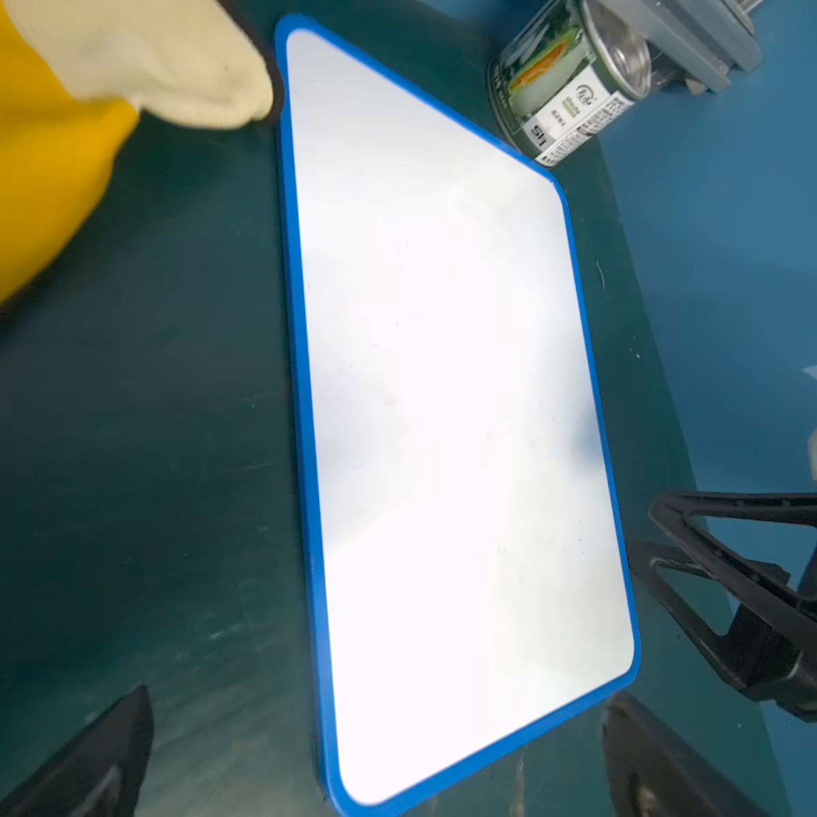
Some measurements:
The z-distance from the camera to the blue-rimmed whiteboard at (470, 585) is 0.196 m.
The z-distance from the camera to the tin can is 0.251 m.
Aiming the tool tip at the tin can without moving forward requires 0.107 m to the right and 0.137 m up.
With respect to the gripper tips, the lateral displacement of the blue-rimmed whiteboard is 0.041 m to the right.
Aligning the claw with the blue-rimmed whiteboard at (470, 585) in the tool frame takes 0.041 m to the right and 0.057 m down.
